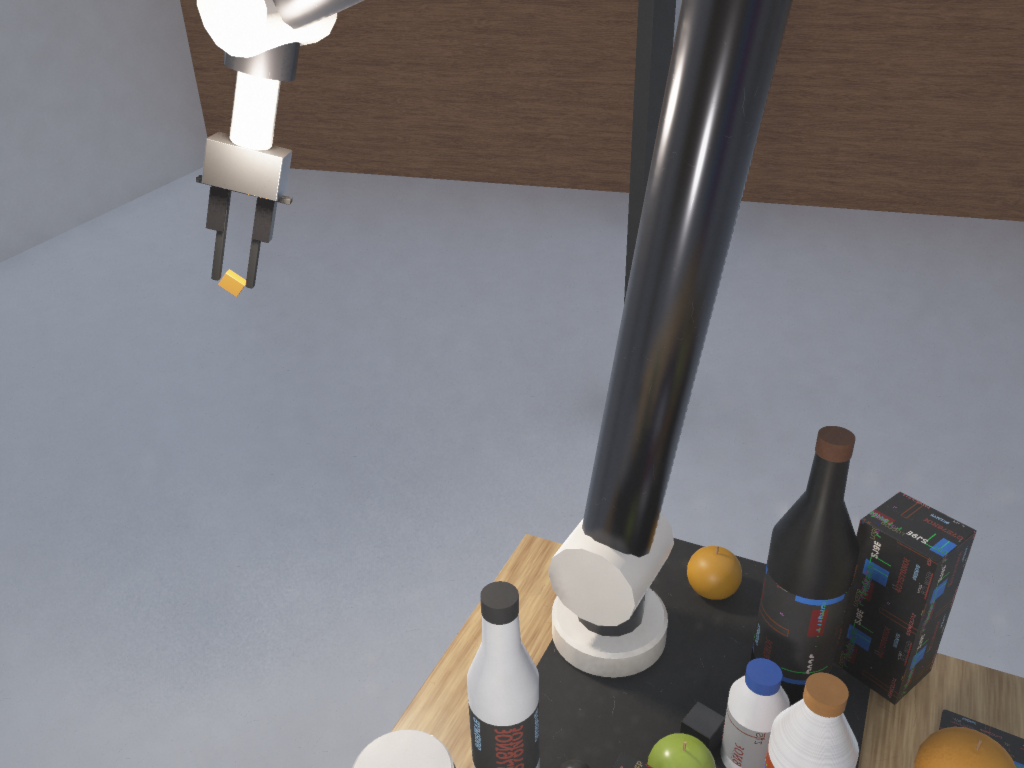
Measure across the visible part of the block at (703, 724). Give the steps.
Actual size: about 3.6 cm
Endpoints: (687, 714), (721, 737)
Size in pixels = sqrt((721 - 687)^2 + (737 - 714)^2) = 41 px
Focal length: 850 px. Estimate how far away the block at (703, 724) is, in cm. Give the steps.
Distance from the camera = focal length * actual size / size in pixels = 850 * 3.6 / 41 = 74.6 cm
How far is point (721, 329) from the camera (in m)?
2.874
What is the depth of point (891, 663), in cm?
82.5
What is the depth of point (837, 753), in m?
0.628
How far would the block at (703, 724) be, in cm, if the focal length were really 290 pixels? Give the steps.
Distance from the camera = focal length * actual size / size in pixels = 290 * 3.6 / 41 = 25.5 cm
